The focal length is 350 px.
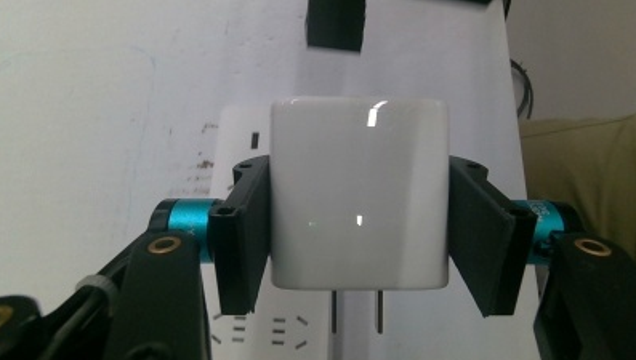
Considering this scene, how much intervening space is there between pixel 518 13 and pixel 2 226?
1.217m

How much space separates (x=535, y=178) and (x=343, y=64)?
24.6 cm

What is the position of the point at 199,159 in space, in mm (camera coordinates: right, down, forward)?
(-95, -17, 283)

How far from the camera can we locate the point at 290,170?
92mm

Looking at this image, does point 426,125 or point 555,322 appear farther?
point 426,125

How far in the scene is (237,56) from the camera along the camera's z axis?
0.304m

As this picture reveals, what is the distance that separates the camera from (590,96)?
89.3cm

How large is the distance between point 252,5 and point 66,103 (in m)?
0.192

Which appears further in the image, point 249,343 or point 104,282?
point 249,343

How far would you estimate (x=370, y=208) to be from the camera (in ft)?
0.298

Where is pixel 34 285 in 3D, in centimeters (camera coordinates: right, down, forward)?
(-22.2, 8.3, 27.5)

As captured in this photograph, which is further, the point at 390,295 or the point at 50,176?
the point at 50,176

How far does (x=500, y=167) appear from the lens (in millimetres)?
244

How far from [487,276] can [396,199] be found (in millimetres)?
28

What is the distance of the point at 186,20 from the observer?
0.324 meters

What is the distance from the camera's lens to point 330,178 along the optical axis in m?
0.090

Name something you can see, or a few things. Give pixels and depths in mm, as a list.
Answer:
- white power strip (253, 330): 213 mm
- white charger cube (359, 204): 91 mm

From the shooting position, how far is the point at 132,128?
0.987 ft
